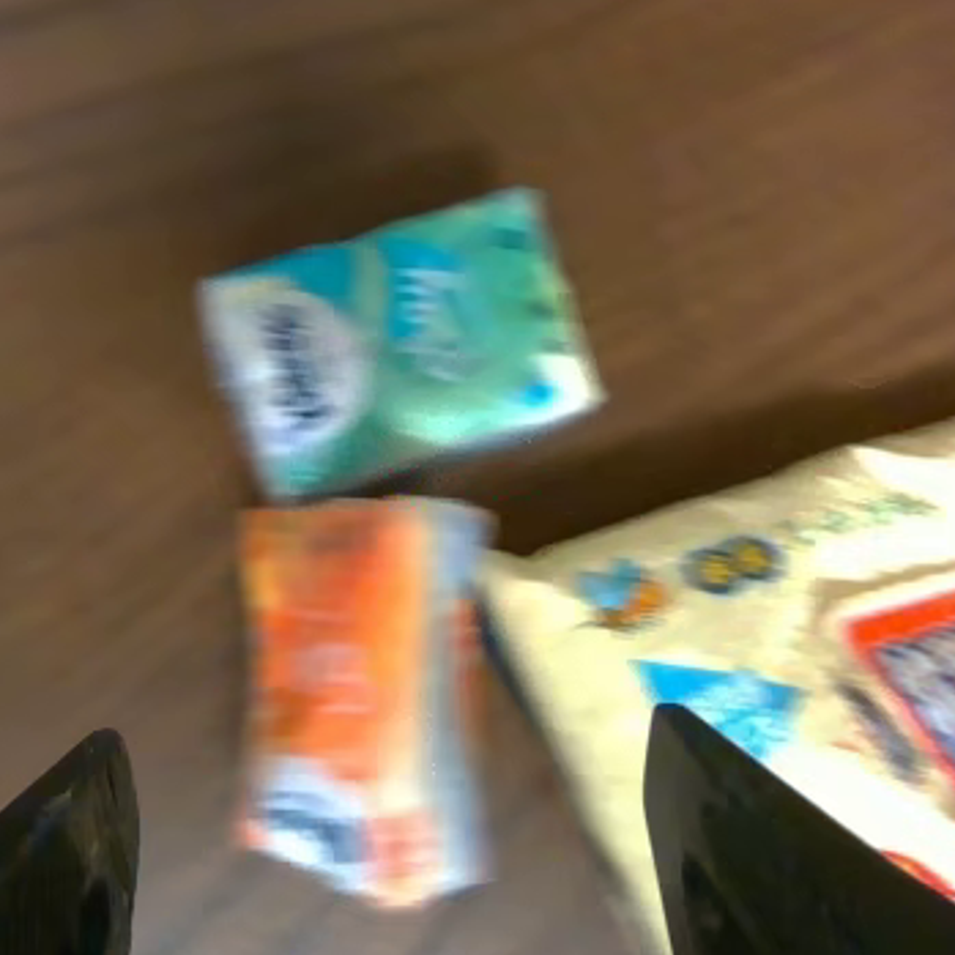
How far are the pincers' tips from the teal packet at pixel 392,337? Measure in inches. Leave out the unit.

4.4

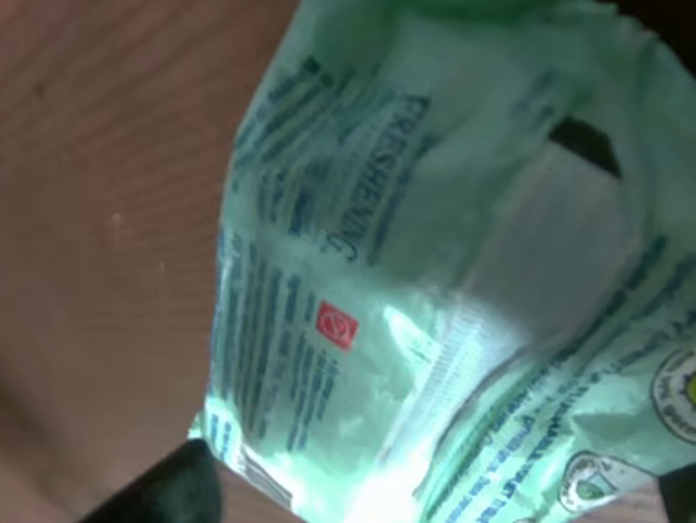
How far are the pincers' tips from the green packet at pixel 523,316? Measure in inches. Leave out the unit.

1.6

